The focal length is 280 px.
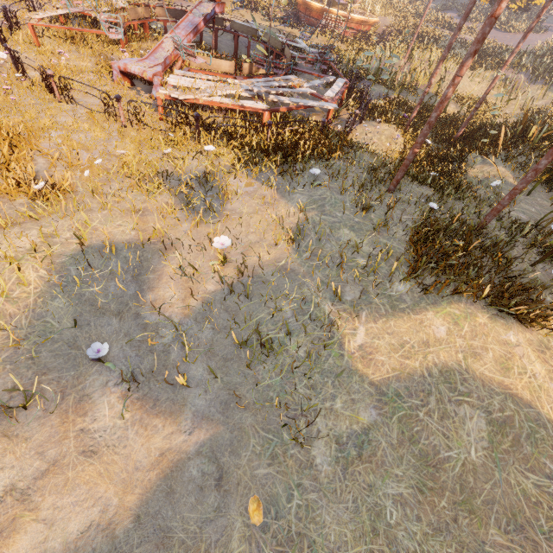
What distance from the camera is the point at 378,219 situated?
603 cm

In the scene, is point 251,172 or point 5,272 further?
point 251,172

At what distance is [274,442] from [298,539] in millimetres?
858

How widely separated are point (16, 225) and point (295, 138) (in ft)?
21.7

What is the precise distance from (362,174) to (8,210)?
7.86 m

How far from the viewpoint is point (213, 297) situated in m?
4.57

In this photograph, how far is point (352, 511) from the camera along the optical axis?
9.48 ft

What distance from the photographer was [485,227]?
6.00 meters

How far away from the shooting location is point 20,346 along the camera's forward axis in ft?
11.6

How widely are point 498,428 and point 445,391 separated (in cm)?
72

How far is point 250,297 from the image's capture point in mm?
4633

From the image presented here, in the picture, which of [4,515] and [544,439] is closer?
[4,515]

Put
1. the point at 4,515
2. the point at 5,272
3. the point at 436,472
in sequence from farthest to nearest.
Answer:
the point at 5,272, the point at 436,472, the point at 4,515

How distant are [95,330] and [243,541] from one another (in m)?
3.14

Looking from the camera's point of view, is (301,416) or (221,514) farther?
(301,416)

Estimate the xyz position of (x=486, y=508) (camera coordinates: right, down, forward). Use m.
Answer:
(2.31, 2.56, 3.05)

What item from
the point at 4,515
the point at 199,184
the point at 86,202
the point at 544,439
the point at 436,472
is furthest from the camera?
the point at 199,184

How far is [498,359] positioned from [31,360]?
6.61 meters

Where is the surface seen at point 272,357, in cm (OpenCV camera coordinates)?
(-6, 116, 396)

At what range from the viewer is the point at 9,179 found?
5.51 m

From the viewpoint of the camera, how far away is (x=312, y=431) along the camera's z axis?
3.36 metres

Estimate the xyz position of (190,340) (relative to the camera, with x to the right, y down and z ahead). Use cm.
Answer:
(-126, 93, 407)

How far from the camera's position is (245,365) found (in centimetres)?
385
